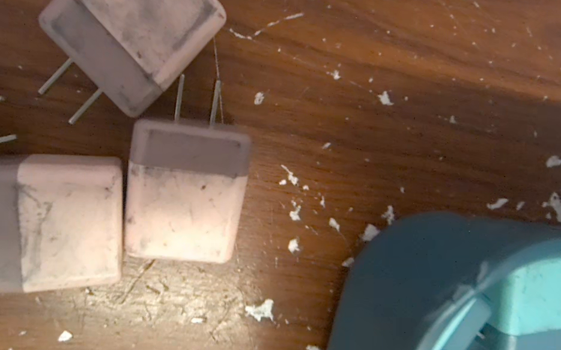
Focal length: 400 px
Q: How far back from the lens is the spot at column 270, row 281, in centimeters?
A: 18.3 centimeters.
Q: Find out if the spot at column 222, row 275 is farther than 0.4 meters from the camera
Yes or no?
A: No.
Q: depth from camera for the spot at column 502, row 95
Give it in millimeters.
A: 200 millimeters.
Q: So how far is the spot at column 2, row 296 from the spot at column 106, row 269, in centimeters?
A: 5.3 centimeters.
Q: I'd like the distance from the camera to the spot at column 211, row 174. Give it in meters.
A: 0.134 meters.
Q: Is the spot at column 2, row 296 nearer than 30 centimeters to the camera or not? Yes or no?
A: Yes.
